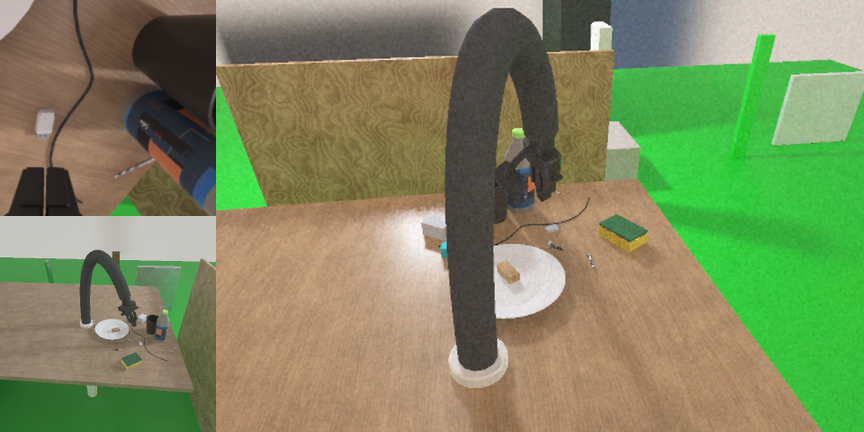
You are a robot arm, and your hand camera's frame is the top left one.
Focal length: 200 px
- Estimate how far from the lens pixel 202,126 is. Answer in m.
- ~0.201 m
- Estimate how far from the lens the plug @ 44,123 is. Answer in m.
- ~0.204 m
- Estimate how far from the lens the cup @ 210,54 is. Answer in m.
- ~0.151 m
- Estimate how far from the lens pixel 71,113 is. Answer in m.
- ~0.223 m
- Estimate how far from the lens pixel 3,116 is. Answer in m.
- ~0.185 m
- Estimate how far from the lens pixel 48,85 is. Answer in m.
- ~0.194 m
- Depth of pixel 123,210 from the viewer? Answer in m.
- ~2.194 m
